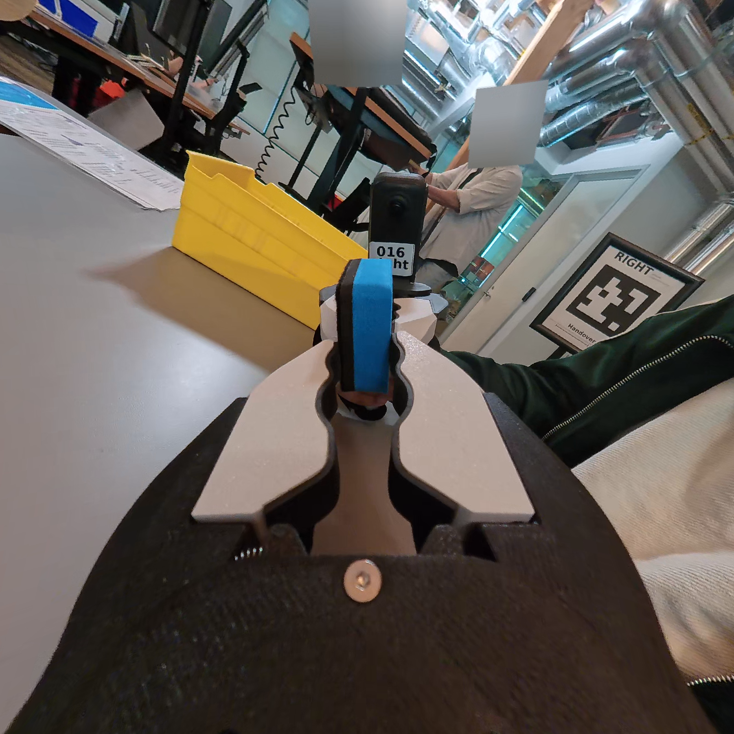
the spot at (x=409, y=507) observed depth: 7.3 cm
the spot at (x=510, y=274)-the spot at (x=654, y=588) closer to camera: The spot at (x=654, y=588)
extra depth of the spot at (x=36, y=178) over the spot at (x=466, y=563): 26.0 cm
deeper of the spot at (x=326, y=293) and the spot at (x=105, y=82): The spot at (x=105, y=82)
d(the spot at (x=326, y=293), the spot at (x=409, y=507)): 18.9 cm
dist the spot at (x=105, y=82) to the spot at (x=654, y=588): 533.7 cm
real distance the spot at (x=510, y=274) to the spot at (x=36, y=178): 402.3 cm
